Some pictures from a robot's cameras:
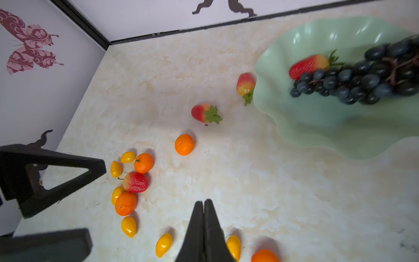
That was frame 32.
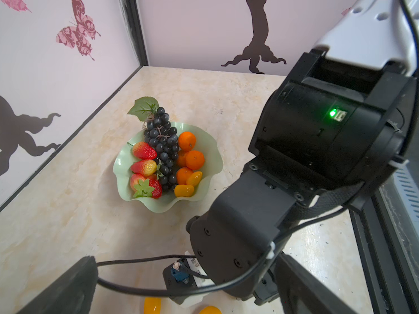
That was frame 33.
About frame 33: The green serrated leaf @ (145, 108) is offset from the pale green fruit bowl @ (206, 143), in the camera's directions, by 146 mm to the left, 83 mm up and 21 mm forward.
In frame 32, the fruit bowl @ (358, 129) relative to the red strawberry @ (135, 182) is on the right.
